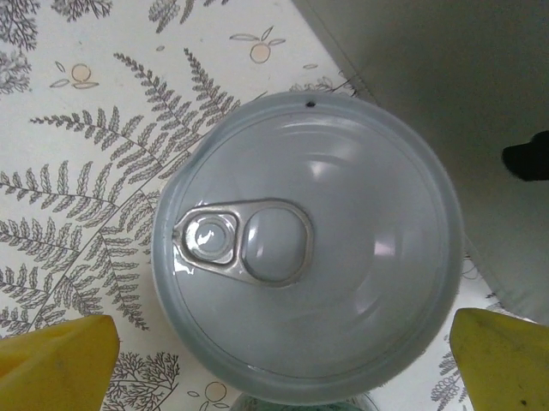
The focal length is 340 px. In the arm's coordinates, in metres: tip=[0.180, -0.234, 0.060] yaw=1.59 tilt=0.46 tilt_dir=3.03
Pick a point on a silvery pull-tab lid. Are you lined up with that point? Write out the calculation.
Silvery pull-tab lid: pixel (249, 241)
Spot straight below the gripper: (283, 328)
Error right in the image ≈ -0.008 m
Error up in the image ≈ 0.026 m
Image right, in the arm's axes = (cos(yaw), sin(yaw)) = (cos(1.59), sin(1.59)) = (-0.019, 1.000)
Image up, in the arm's axes = (-sin(yaw), cos(yaw)) = (-1.000, -0.019)
Move = error right × image right + error up × image up = -0.008 × (-0.019, 1.000) + 0.026 × (-1.000, -0.019) = (-0.026, -0.008) m
Target = tip + move = (0.180, -0.234) + (-0.026, -0.008) = (0.154, -0.242) m
Distance to move = √((-0.026)² + (-0.008)²) = 0.027 m
Lined up (within 0.02 m)? 0.027 ≥ 0.02, so no
